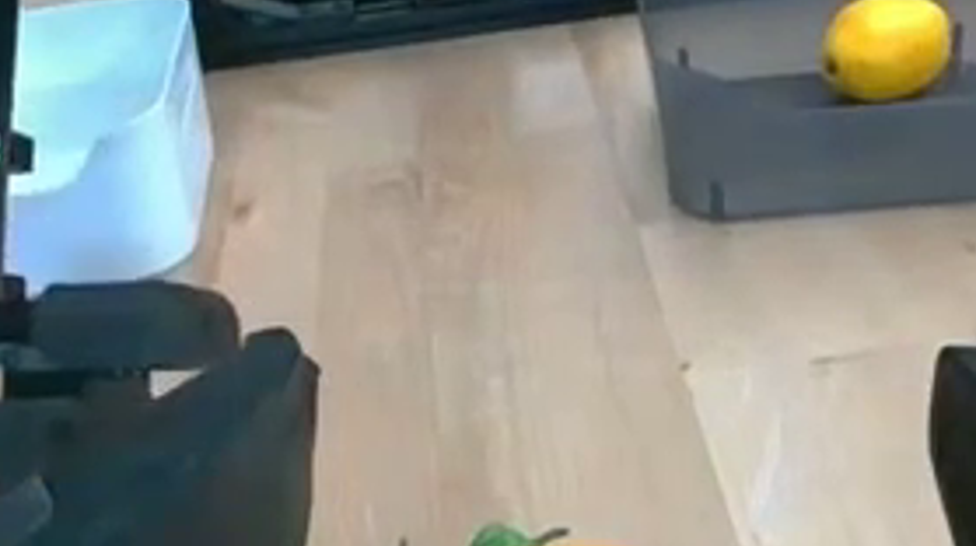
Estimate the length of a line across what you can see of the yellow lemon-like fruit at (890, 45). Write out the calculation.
Physical size ≈ 5.6 cm
Endpoints: (827, 45), (949, 45)
Size in the image = 949 − 827 = 122 px
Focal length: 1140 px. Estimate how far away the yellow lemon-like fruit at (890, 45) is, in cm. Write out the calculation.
Depth = focal length × physical size / size in the image = 1140 × 5.6 / 122 = 52.3 cm
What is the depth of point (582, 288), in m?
0.475
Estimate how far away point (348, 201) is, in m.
0.547
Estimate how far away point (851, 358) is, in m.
0.427
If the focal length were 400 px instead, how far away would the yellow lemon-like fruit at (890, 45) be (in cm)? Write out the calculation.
Depth = focal length × physical size / size in the image = 400 × 5.6 / 122 = 18.4 cm
